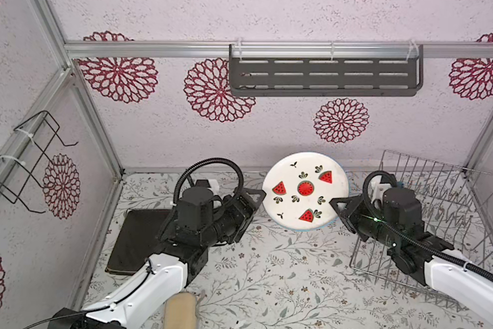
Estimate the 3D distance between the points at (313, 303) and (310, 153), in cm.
37.7
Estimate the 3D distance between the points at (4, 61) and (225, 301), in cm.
71.2
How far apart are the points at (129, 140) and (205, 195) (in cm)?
63.1
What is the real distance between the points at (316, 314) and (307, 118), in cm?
57.9
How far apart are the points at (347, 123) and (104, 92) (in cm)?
71.7
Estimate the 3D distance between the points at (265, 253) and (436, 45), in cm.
70.1
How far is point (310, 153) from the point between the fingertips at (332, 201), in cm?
12.8
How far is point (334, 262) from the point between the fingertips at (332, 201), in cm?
23.9
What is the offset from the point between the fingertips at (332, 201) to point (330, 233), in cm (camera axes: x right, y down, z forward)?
2.8, 9.1, 23.1
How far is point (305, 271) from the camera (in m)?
1.004
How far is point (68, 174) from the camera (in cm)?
100.2
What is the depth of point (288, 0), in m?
0.866
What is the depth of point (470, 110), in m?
1.118
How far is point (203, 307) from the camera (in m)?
0.936
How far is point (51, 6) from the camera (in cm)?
86.3
